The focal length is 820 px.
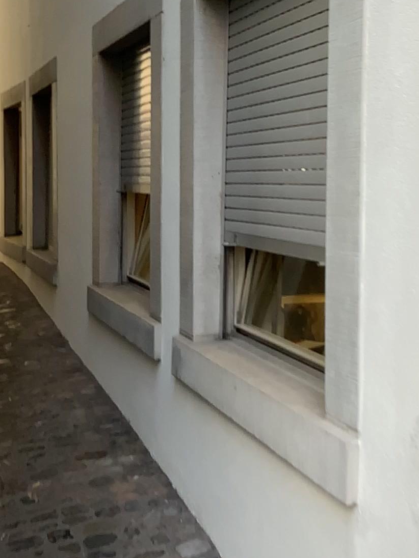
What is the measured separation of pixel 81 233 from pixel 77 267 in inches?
8.3

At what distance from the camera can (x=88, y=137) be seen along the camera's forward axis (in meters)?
4.11

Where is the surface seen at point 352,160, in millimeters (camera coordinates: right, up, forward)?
(303, 250, 1717)

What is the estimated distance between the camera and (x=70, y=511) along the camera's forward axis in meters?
2.80

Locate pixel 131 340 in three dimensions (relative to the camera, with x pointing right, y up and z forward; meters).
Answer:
(-0.34, -0.26, 3.55)

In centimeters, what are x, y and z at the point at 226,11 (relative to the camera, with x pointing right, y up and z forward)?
(6, 87, 261)

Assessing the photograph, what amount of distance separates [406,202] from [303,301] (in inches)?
34.1

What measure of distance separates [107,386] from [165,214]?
3.80 ft

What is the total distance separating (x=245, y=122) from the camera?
8.18 ft

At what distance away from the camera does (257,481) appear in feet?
7.42

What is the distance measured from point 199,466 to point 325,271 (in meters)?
1.14

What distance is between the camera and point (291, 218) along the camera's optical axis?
225 cm

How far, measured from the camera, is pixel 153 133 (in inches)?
122

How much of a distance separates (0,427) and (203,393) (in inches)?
48.5

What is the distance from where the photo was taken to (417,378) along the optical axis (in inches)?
60.8

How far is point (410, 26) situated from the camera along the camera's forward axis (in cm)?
150

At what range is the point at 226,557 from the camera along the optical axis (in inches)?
98.2
